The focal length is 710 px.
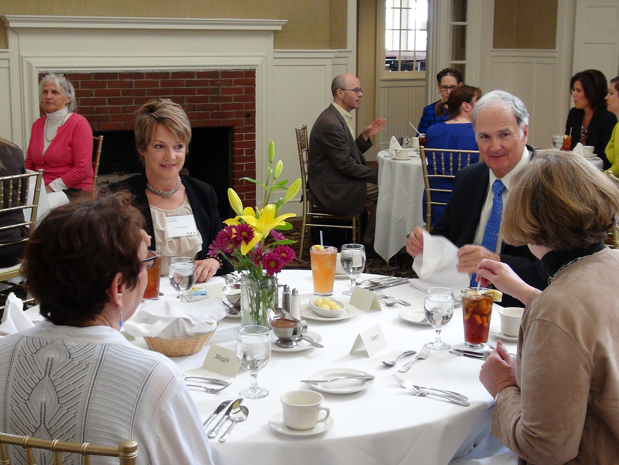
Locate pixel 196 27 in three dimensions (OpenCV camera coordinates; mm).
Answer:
(-895, -1626, 5678)

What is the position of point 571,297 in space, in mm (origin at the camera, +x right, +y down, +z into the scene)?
(486, 121, 1306)

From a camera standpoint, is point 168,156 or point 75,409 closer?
point 75,409

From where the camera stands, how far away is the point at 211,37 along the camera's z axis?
5.82 metres

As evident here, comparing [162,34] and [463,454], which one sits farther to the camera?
[162,34]

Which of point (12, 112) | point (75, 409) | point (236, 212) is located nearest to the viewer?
point (75, 409)

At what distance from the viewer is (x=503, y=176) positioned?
8.30 feet

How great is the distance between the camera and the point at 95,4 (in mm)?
5323

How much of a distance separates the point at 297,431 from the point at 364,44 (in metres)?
8.36

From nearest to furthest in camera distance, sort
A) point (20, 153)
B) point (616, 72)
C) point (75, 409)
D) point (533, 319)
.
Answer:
point (75, 409), point (533, 319), point (20, 153), point (616, 72)

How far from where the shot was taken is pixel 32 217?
11.8ft

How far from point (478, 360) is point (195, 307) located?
70 centimetres

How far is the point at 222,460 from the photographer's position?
129 centimetres

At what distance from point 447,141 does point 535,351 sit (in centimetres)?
353

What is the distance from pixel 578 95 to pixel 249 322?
446 centimetres

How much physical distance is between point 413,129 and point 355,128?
73.4 inches

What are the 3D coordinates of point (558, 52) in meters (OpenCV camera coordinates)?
(2.57, -1.86, 7.29)

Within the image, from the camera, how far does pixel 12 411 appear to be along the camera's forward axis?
1161 millimetres

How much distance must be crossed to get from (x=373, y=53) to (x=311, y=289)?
7.55 metres

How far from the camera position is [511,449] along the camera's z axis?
1391mm

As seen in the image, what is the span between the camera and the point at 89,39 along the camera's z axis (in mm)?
5313

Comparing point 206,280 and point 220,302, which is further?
point 206,280

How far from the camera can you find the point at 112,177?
6076 mm
